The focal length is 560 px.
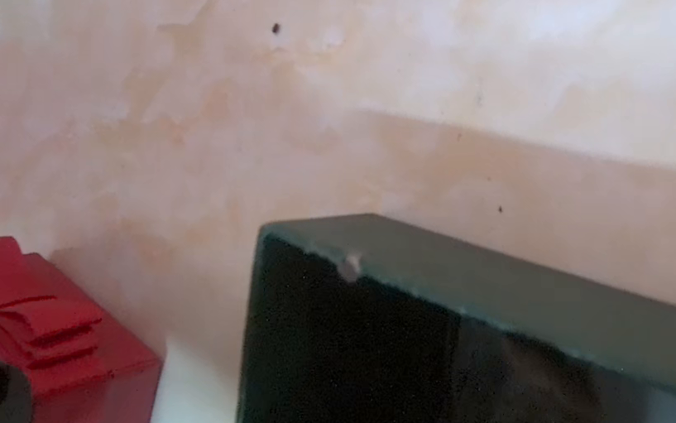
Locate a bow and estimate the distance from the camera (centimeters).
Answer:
(25,319), 17.4 centimeters

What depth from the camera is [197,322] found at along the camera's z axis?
175mm

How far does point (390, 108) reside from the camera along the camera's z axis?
12.6 centimetres

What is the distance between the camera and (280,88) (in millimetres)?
150

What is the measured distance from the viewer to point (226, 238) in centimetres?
16.6

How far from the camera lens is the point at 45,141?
235 millimetres

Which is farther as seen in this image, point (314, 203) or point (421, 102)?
point (314, 203)

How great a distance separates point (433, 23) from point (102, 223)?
0.136 metres

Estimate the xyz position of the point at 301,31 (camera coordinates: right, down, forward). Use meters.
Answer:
(-0.009, -0.044, 0.145)

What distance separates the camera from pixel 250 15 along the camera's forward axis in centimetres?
15.8

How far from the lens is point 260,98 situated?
0.510 feet

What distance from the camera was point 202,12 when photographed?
171mm

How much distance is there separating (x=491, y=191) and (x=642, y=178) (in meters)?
0.031

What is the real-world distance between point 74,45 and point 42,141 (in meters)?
0.037

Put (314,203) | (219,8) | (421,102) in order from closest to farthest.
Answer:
(421,102)
(314,203)
(219,8)

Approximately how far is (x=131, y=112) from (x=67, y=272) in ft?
0.196

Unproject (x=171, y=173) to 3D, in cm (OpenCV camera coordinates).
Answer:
(-4.7, -1.2, 18.2)

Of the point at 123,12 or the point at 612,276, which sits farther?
the point at 123,12
